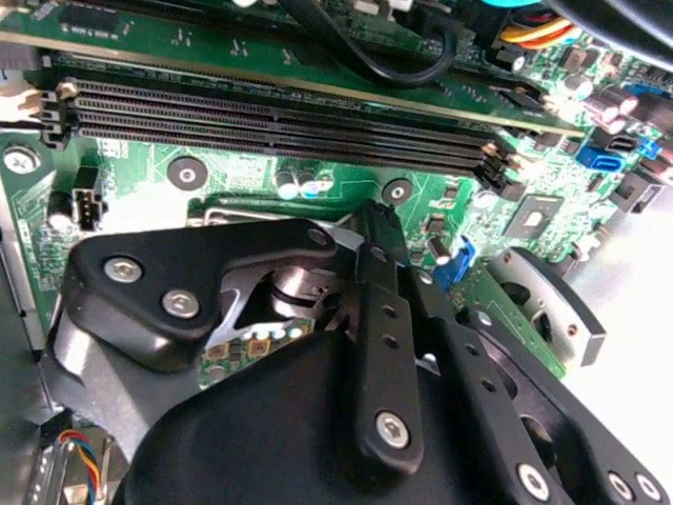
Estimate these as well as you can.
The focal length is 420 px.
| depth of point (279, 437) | 0.063 m |
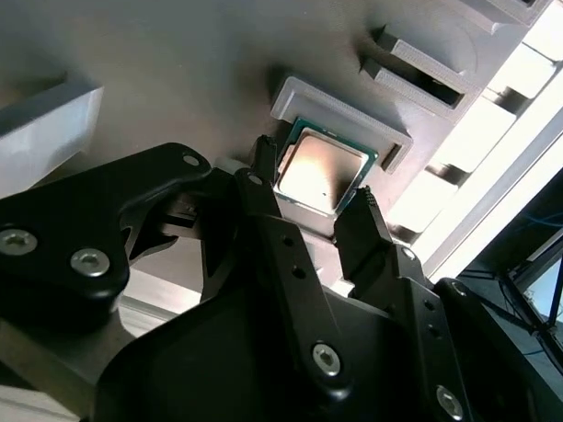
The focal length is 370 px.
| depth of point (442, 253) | 0.198 m |
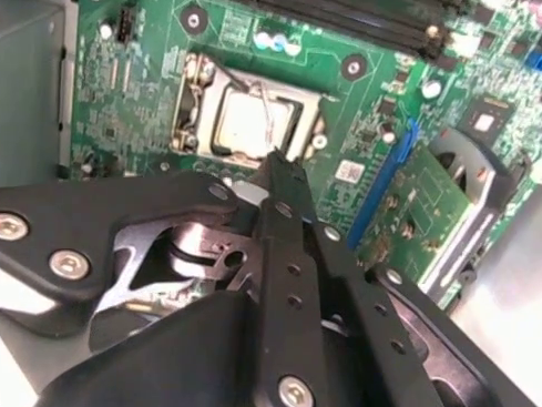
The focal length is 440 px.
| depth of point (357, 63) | 0.205 m |
